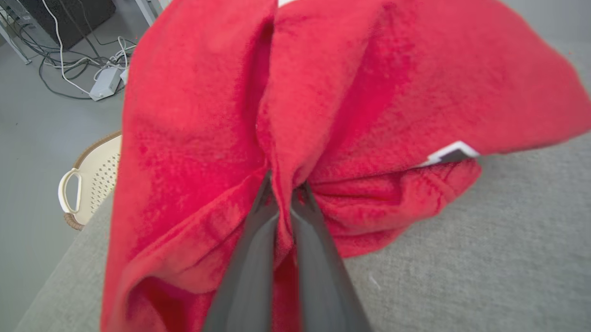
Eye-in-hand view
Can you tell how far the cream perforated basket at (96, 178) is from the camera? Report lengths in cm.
54.4 cm.

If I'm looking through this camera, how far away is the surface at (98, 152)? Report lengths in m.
0.574 m.

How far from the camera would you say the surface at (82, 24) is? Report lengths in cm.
122.1 cm.

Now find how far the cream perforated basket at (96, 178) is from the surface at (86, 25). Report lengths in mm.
1308 mm.

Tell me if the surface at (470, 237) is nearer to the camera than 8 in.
Yes.

